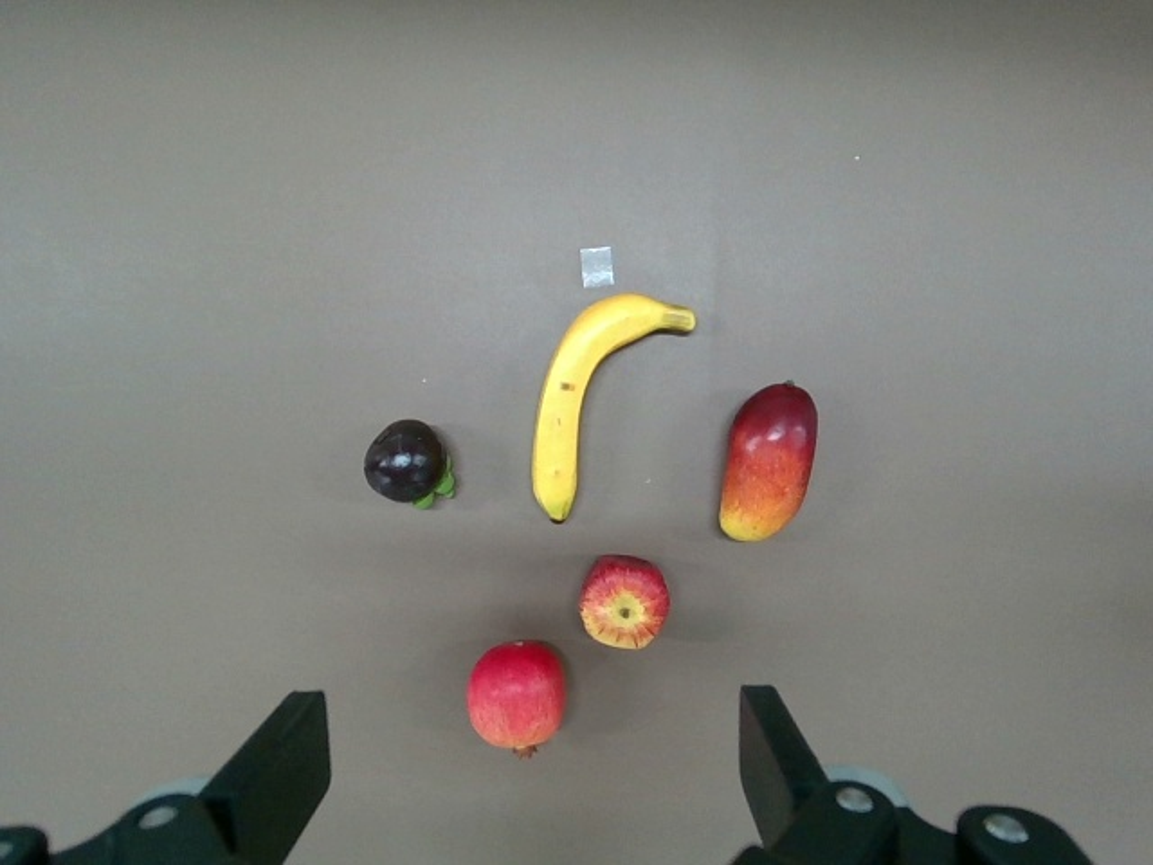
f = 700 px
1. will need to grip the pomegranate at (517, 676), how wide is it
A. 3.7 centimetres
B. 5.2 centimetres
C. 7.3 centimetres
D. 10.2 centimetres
C.
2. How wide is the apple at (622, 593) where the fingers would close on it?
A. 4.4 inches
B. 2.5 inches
B.
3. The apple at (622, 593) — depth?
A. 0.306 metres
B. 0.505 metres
B.
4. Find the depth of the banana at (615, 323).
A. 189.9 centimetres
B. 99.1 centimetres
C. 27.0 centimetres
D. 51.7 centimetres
D.
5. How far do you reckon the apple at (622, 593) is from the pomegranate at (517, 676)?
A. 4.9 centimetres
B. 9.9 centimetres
B.
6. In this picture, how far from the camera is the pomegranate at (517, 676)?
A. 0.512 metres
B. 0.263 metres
A.
